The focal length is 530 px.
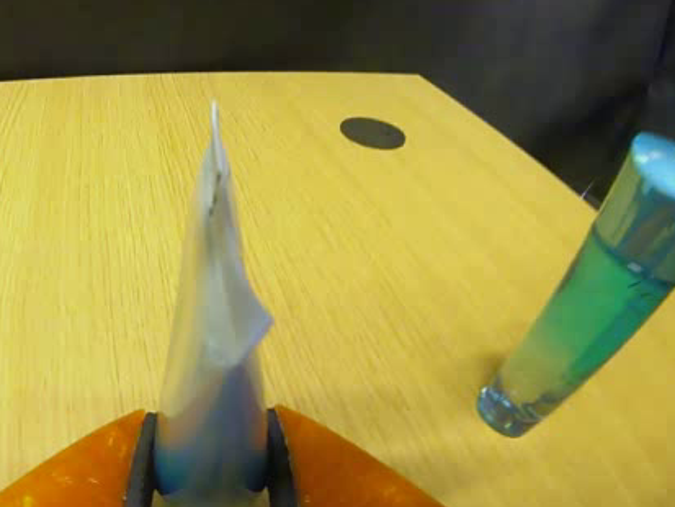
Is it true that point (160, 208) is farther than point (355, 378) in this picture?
Yes

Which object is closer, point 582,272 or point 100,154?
point 582,272

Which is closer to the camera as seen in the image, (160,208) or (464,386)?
(464,386)

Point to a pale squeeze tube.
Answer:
[214, 336]

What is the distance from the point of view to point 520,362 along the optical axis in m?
0.183

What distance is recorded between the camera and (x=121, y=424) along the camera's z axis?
12.1cm

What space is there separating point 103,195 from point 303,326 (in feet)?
0.449

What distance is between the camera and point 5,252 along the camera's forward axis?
8.16 inches

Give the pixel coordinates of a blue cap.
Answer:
(672, 205)

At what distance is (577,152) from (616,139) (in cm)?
6.1

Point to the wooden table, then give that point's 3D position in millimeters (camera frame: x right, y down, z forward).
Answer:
[58, 206], at (-145, -25, 241)

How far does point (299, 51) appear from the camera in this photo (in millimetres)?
436

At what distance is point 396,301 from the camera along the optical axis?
0.242 meters

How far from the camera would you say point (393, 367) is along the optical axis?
210 millimetres

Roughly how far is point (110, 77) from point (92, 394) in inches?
12.80

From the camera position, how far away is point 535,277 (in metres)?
0.280

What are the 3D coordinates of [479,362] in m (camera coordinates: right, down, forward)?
(0.065, 0.055, 0.223)

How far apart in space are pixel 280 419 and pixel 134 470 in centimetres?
4.5

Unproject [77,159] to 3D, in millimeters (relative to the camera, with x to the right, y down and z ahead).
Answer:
(-155, -63, 278)

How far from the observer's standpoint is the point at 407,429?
0.613 feet
